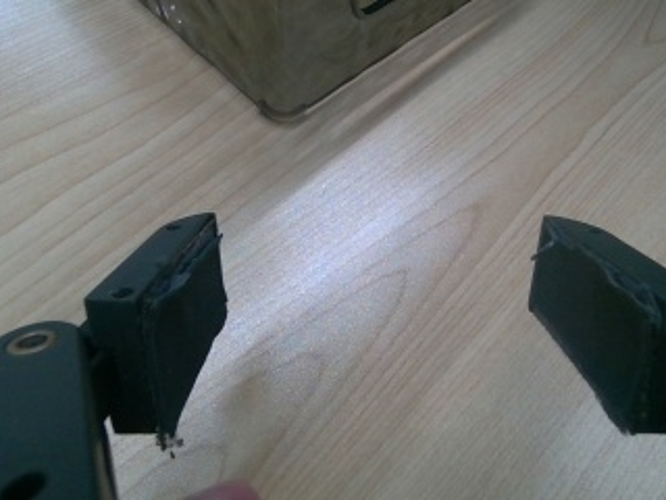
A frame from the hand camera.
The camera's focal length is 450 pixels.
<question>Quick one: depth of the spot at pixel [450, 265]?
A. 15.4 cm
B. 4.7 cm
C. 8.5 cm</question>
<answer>A. 15.4 cm</answer>
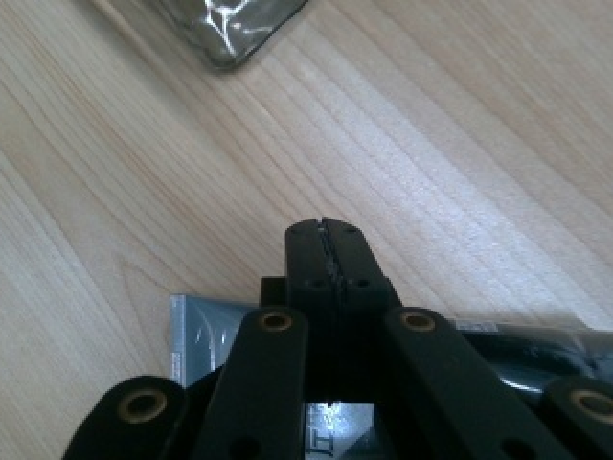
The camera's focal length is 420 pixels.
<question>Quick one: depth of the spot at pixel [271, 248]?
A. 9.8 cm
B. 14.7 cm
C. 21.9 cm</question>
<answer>B. 14.7 cm</answer>
